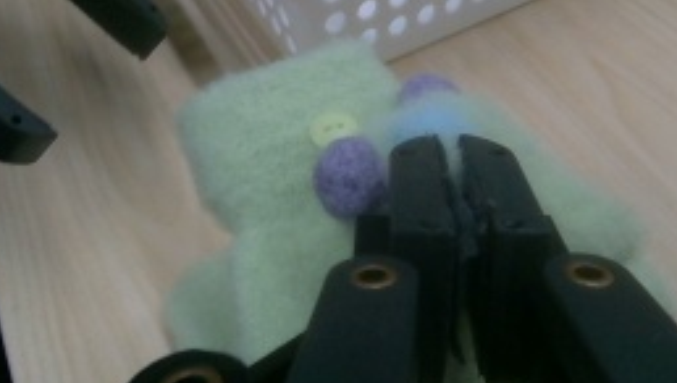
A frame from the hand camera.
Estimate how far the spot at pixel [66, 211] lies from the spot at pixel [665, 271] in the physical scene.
224mm.
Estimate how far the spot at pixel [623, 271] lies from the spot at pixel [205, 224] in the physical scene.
173mm.
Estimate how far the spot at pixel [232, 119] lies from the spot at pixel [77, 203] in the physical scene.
118mm.
